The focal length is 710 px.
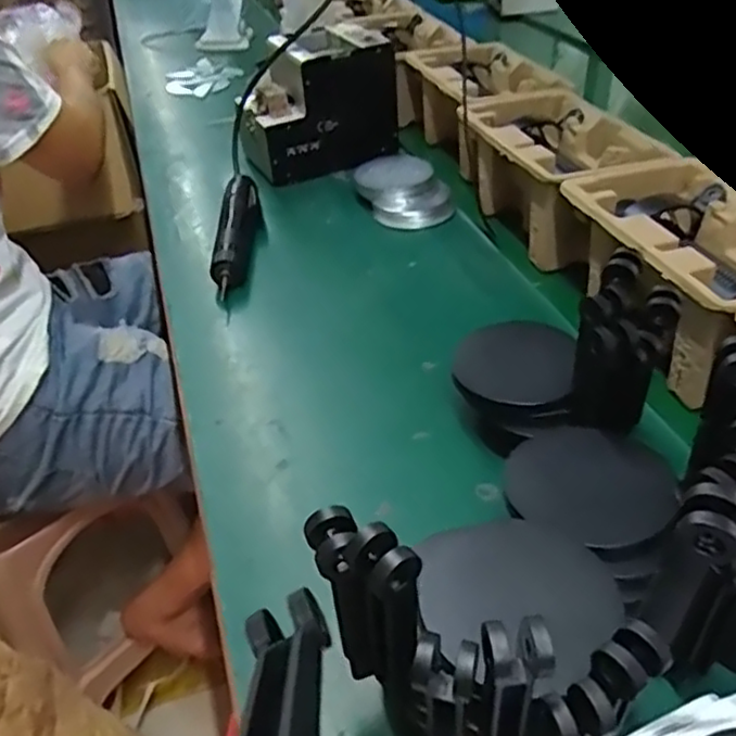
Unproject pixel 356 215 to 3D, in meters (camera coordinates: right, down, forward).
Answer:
(-0.013, -0.180, 0.832)

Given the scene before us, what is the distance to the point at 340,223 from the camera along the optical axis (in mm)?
819

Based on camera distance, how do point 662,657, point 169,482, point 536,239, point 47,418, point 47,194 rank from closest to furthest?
point 662,657
point 536,239
point 47,418
point 169,482
point 47,194

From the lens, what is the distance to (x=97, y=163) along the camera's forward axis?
39.17 inches

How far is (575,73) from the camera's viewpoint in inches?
61.72

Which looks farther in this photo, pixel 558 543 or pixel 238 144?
pixel 238 144

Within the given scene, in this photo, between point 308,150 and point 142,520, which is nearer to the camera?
point 308,150

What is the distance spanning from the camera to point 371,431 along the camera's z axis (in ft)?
1.788

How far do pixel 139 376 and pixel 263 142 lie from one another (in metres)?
0.322

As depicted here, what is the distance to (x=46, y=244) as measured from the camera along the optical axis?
106.3cm

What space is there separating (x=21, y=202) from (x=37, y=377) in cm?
32.9

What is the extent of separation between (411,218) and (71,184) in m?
0.513

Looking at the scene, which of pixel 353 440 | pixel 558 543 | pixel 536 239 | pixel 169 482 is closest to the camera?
pixel 558 543

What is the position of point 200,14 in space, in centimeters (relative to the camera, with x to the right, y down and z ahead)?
(-33.8, -71.1, 142.1)

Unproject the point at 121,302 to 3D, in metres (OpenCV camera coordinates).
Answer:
(-0.362, -0.096, 1.036)

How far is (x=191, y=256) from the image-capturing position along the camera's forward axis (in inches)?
30.90

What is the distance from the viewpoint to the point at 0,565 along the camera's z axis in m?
0.885

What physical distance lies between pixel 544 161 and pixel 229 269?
32.5cm

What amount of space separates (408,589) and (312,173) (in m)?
0.705

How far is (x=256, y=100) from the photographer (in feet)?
2.898

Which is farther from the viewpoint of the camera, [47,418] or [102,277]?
[102,277]

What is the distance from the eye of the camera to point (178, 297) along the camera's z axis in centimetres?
74.4

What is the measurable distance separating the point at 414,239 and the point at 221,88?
0.607m
